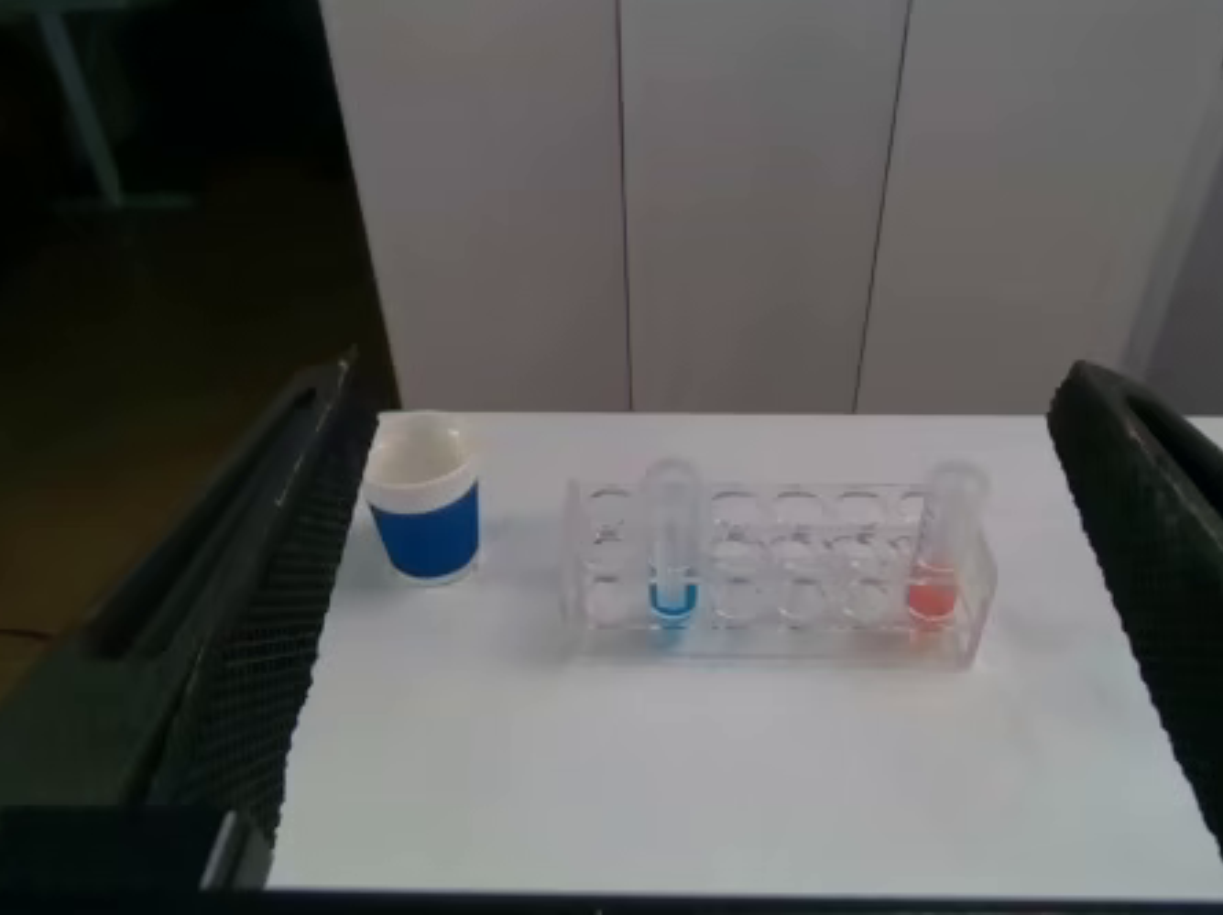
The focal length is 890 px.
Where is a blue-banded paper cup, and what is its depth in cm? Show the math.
Location: (421, 487)
Edges: (420, 413), (420, 581)
Apparent size = 581 − 413 = 168 px
Actual size ≈ 10.5 cm
Depth = focal length × actual size ÷ apparent size = 890 × 10.5 ÷ 168 = 55.6 cm
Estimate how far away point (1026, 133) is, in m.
1.136
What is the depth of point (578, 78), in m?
1.206
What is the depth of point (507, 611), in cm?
54.8
